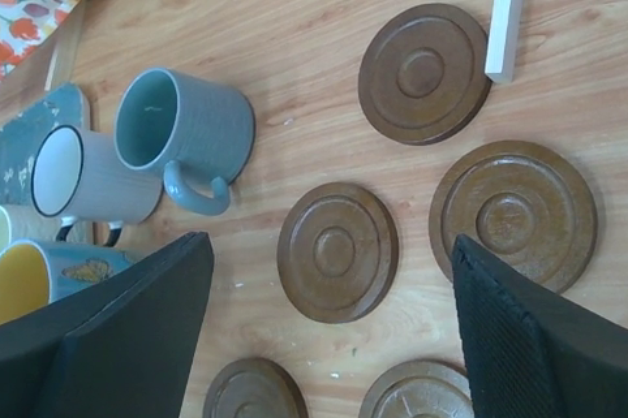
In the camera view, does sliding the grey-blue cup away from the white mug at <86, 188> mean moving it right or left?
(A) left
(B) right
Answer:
(B)
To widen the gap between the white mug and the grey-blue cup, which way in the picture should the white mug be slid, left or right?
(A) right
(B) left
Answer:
(B)
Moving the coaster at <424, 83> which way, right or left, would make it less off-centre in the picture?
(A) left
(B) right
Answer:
(A)
